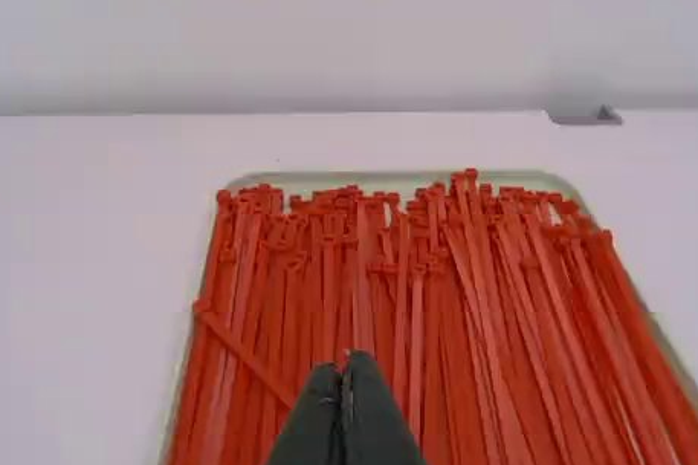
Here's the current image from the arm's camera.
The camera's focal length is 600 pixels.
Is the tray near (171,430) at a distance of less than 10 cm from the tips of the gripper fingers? no
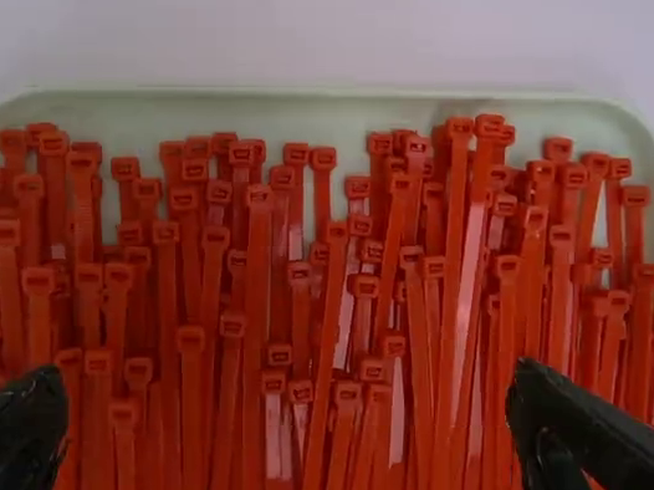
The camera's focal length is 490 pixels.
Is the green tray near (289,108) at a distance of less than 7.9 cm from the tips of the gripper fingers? no
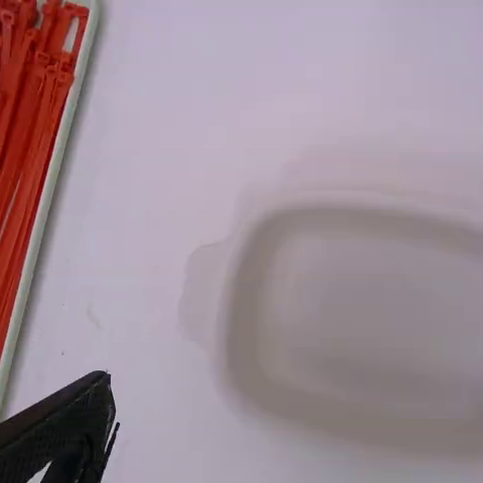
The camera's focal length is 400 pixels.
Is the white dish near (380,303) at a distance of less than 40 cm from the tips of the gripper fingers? yes
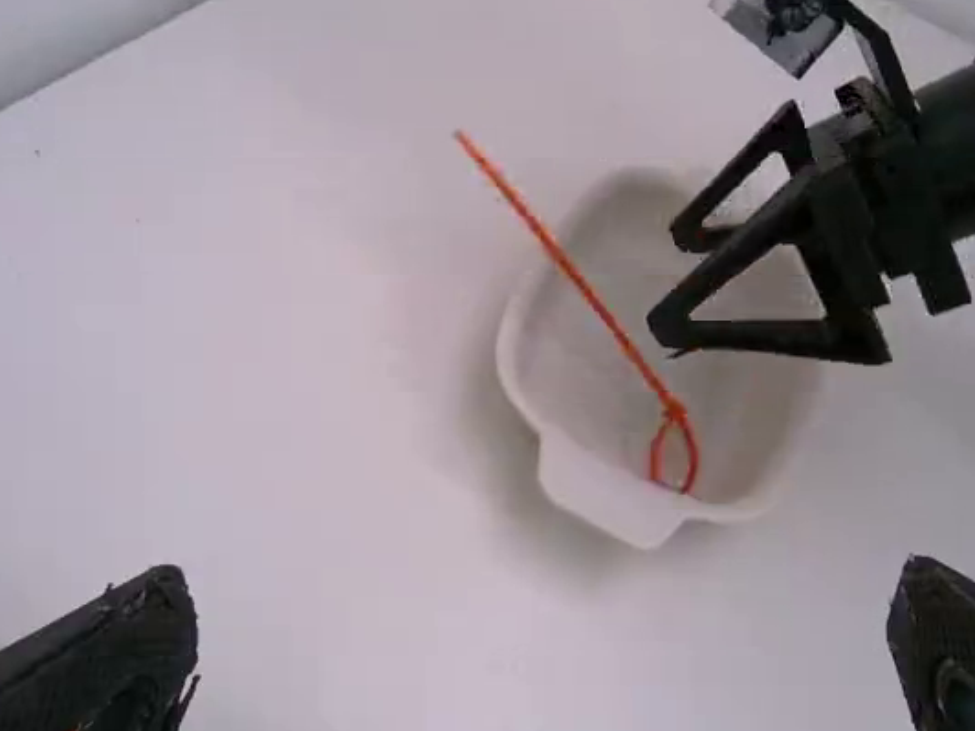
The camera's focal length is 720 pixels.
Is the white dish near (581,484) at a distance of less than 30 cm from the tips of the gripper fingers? yes
